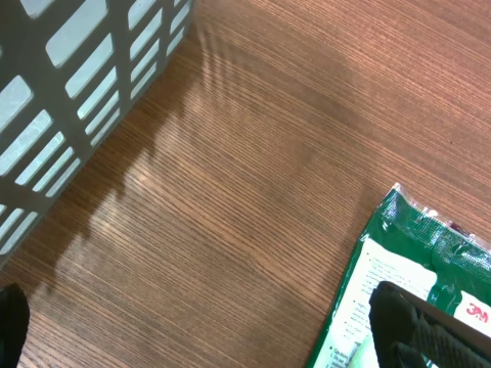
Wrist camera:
Would you say the green packet is left or right of the gripper?
Answer: right
i need the depth for the green packet
Answer: 232 millimeters
